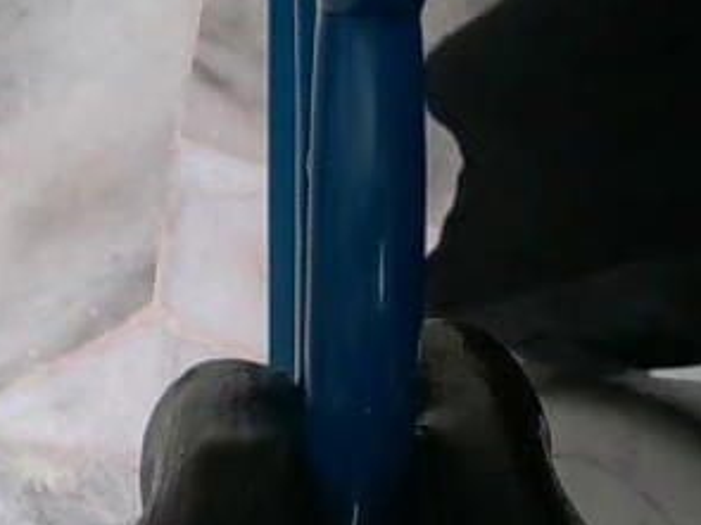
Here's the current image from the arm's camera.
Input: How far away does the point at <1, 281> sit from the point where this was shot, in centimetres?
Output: 65.0 centimetres
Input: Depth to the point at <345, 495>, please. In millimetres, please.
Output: 71 millimetres
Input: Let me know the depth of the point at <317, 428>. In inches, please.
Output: 2.8 inches
